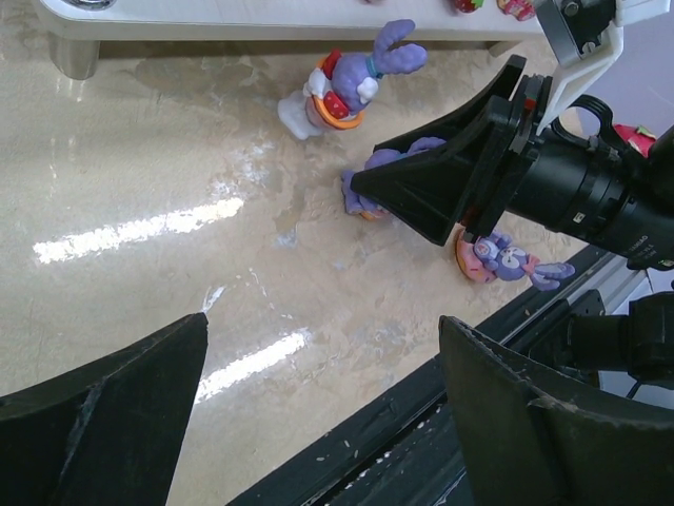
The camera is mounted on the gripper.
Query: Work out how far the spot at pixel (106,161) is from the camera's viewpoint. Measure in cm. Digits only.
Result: 23.6
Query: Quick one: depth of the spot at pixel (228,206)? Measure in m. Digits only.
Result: 0.275
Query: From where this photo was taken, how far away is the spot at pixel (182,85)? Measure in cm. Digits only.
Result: 26.9
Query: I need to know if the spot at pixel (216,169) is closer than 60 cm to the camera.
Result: yes
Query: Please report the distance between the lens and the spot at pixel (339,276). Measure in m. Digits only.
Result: 0.320
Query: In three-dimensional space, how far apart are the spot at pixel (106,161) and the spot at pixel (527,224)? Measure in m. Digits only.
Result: 0.441
